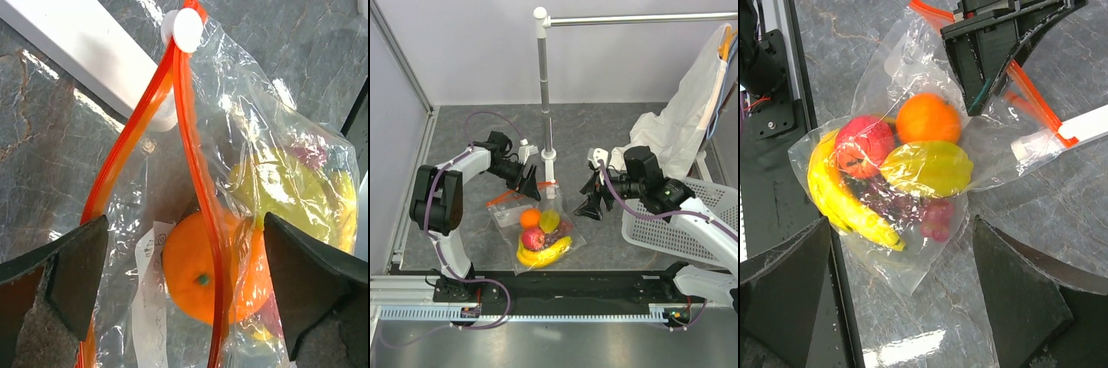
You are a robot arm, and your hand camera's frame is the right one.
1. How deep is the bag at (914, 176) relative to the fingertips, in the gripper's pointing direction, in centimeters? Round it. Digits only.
12
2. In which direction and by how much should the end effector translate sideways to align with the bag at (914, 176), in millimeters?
right: 12
